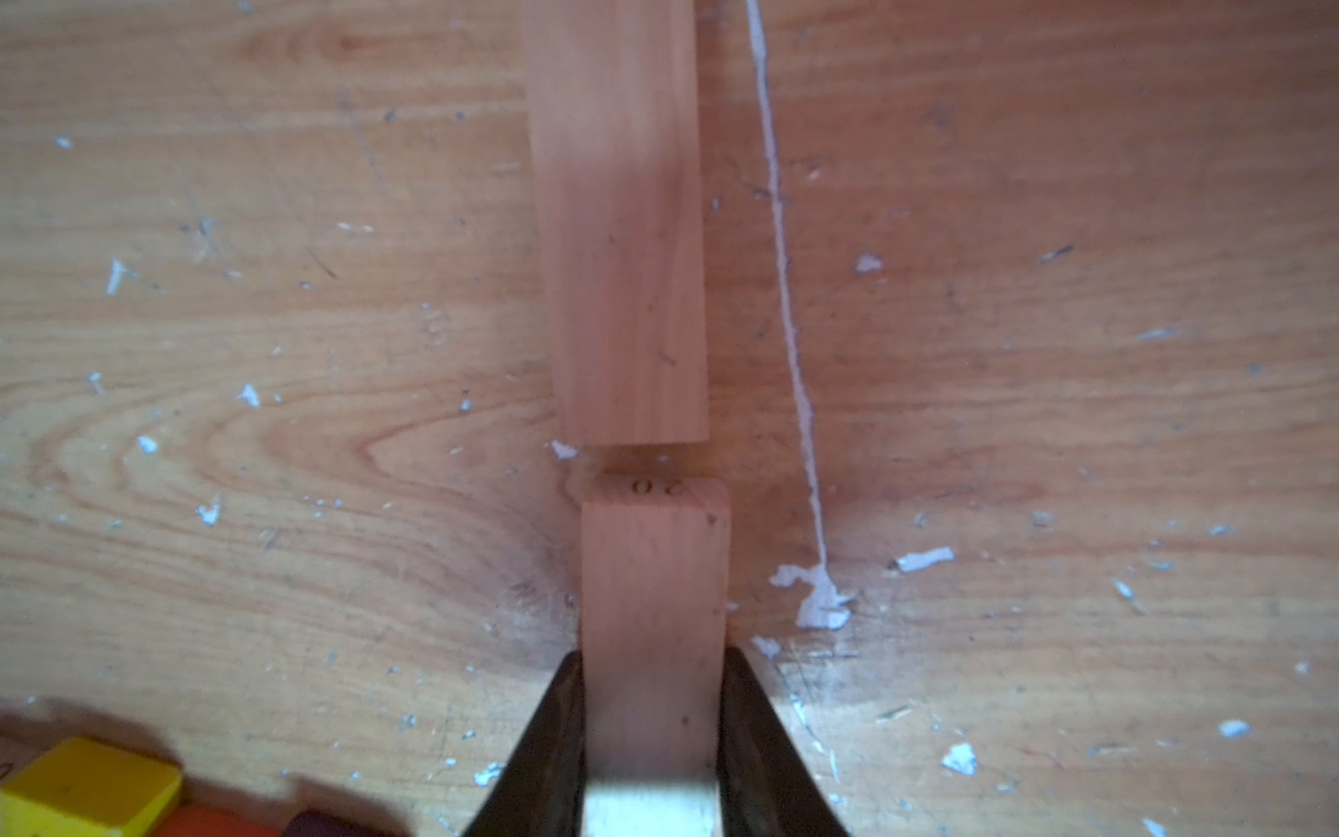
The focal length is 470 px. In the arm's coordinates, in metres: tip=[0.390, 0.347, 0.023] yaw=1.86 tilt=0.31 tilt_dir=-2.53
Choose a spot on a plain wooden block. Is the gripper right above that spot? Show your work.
Plain wooden block: pixel (653, 580)
Going straight down, the gripper lands at: (658, 675)
Error right in the picture ~ 0.000 m
Error up in the picture ~ 0.025 m
Picture right, in the arm's axes = (cos(yaw), sin(yaw)) = (cos(1.86), sin(1.86)) = (-0.285, 0.958)
Picture up, in the arm's axes = (-sin(yaw), cos(yaw)) = (-0.958, -0.285)
Move = error right * picture right + error up * picture up = 0.000 * (-0.285, 0.958) + 0.025 * (-0.958, -0.285) = (-0.024, -0.007) m
Target = tip + move = (0.390, 0.347) + (-0.024, -0.007) = (0.366, 0.340) m
Length of the move = sqrt((-0.024)**2 + (-0.007)**2) = 0.025 m
Lined up (within 0.02 m)? 0.025 >= 0.02, so no
